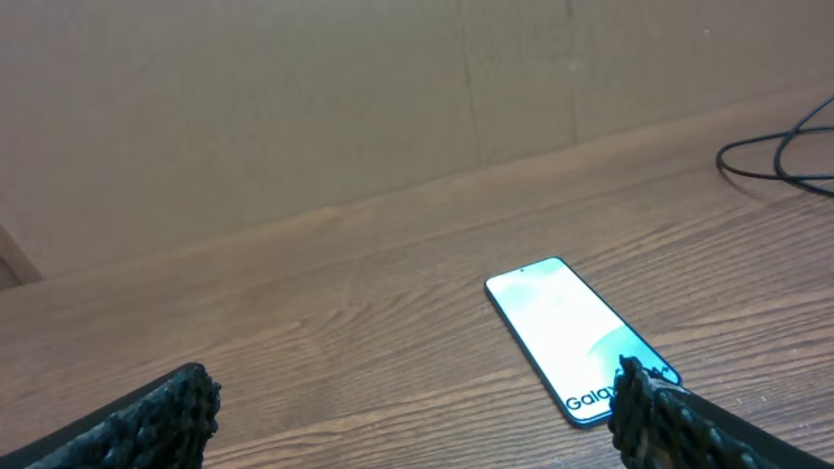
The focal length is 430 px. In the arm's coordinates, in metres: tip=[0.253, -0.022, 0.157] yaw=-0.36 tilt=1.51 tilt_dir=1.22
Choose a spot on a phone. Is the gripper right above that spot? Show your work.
Phone: pixel (575, 336)
Going straight down, the gripper lands: below the image
Offset right in the image ≈ 0.085 m
Offset up in the image ≈ 0.162 m
Image right, in the arm's axes = (cos(yaw), sin(yaw)) = (cos(-0.36), sin(-0.36)) = (0.936, -0.352)
Image up, in the arm's axes = (-sin(yaw), cos(yaw)) = (0.352, 0.936)
Move = offset right × image right + offset up × image up = 0.085 × (0.936, -0.352) + 0.162 × (0.352, 0.936) = (0.137, 0.122) m
New position = tip + move = (0.253, -0.022) + (0.137, 0.122) = (0.390, 0.100) m
Length of the move = √(0.137² + 0.122²) = 0.183 m
Lined up (within 0.02 m)? 0.183 ≥ 0.02, so no
